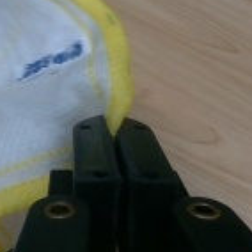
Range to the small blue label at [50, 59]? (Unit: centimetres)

16.6 cm.

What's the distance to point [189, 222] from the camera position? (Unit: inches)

2.8 in.

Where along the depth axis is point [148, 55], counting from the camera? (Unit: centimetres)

22.4 cm.

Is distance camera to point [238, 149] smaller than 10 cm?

No.

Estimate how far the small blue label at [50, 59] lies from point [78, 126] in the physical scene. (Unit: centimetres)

6.8 cm.

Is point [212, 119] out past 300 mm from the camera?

No.

